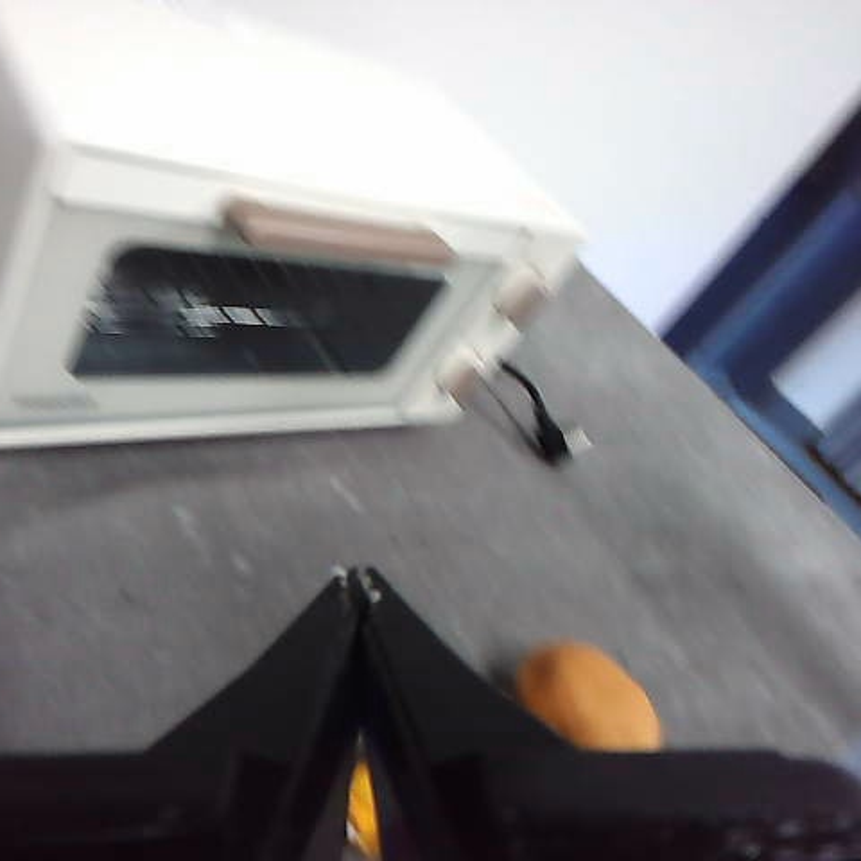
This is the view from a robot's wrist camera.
The beige bar handle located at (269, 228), left or right of the fingertips, and how much? A rough figure will do.
left 4 cm
Teleop check — nudging the hand 10 cm forward, would it still be short of the beige bar handle?
yes
